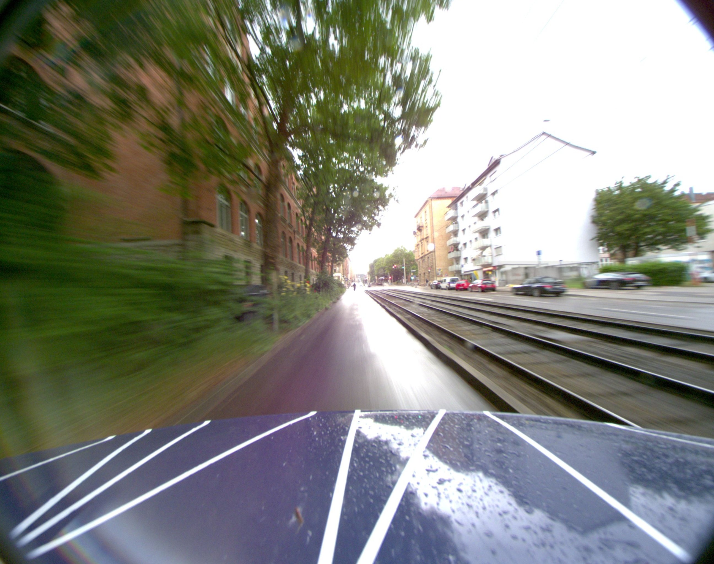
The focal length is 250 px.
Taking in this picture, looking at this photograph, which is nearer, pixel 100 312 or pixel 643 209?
pixel 100 312

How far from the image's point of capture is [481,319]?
8990mm

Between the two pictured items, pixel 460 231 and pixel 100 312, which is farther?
pixel 460 231

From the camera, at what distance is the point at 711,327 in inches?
258

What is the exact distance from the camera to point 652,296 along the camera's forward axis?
46.2 ft

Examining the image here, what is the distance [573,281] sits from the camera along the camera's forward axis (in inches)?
1050

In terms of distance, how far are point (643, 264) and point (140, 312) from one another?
111 feet

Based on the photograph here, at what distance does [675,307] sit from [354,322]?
12900 millimetres

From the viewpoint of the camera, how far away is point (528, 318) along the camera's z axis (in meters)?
8.38

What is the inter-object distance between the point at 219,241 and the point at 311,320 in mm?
8195

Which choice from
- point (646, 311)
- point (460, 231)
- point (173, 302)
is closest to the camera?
point (173, 302)

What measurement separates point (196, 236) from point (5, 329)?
1200 centimetres

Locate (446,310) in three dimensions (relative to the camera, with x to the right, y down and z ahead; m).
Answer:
(3.96, 1.14, 11.21)

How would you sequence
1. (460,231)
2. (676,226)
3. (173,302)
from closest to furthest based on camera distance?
(173,302), (676,226), (460,231)

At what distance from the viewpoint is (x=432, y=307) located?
13190 mm

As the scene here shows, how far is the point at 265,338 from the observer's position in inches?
235

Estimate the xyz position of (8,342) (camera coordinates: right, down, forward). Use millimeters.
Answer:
(-2851, 466, 2042)

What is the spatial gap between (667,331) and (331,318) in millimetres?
10582

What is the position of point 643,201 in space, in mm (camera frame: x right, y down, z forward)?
(33160, -9715, 29127)

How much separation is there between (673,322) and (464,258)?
42606 mm

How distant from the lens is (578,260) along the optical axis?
3333 cm

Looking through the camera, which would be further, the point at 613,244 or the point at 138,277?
the point at 613,244

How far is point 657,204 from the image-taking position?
28.2 m
